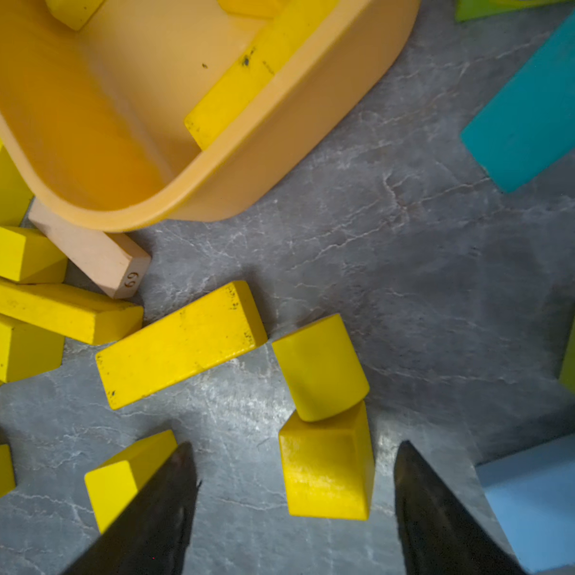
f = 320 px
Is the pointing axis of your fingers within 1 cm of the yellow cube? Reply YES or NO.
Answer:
NO
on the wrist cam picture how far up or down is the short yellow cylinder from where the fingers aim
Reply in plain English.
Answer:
Measured in the wrist cam image, the short yellow cylinder's vertical distance from the end effector's aim line is 0.8 cm up.
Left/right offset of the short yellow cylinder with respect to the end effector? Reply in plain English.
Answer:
To be in line with the short yellow cylinder, the fingertips should slide 1.0 cm to the right.
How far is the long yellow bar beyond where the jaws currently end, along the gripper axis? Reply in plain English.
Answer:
To be level with the long yellow bar, the gripper must still advance 6.0 cm.
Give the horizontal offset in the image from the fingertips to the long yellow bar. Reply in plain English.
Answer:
Measured sideways from the fingers, the position of the long yellow bar is 5.3 cm to the left.
